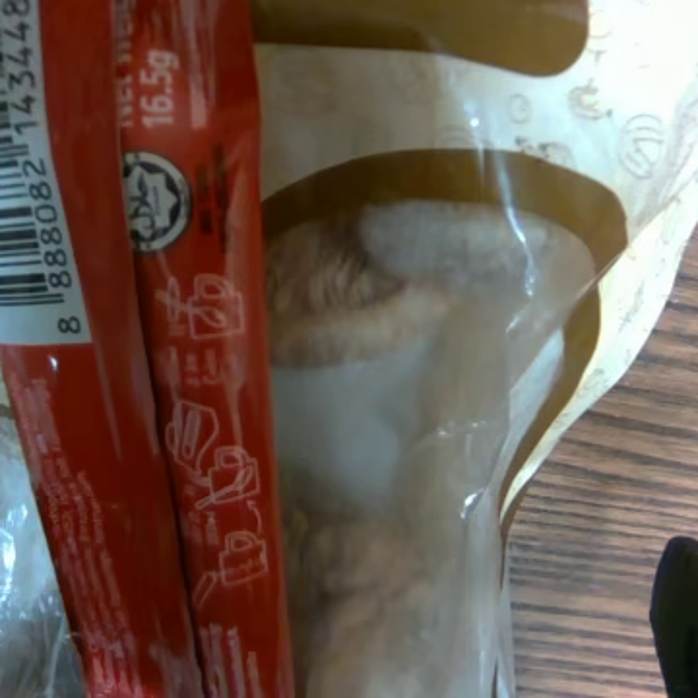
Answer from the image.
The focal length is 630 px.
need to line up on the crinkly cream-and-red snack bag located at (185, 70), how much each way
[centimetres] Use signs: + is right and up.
-0.9, +7.0
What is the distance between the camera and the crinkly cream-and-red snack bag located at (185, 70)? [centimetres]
5.3
